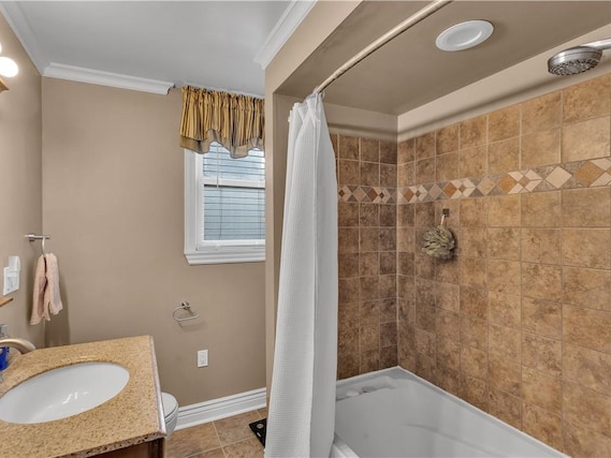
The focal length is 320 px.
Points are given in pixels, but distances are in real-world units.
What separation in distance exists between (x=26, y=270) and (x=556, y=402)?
258cm

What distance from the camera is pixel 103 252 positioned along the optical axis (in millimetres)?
2008

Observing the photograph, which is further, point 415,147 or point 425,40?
point 415,147

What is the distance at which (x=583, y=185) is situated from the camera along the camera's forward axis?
134cm

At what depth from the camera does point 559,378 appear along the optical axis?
141 centimetres

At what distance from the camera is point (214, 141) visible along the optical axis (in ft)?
7.25

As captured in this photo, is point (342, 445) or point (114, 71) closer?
point (342, 445)

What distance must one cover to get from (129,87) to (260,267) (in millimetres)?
1515

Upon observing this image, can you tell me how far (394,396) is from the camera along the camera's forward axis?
197 cm

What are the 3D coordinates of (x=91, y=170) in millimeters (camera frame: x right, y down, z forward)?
(-1346, -372, 1977)

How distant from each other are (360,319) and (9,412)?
5.53 feet

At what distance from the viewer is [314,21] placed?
1334 millimetres

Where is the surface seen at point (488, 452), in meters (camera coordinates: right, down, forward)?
(0.89, 1.10, 1.62)

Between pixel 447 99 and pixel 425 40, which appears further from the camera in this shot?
pixel 447 99

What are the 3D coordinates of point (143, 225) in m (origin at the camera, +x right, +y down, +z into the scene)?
(-1.09, -0.02, 2.11)

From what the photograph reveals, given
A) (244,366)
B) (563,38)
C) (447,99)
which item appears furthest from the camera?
(244,366)

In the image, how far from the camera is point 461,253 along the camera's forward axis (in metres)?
1.81

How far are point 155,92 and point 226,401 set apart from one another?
2.23 meters

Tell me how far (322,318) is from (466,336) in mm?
897

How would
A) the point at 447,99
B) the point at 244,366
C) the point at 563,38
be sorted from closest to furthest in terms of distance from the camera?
the point at 563,38 < the point at 447,99 < the point at 244,366

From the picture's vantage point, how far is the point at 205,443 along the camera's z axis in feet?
6.62

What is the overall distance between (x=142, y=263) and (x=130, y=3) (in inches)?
57.1

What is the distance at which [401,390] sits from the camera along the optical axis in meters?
2.00
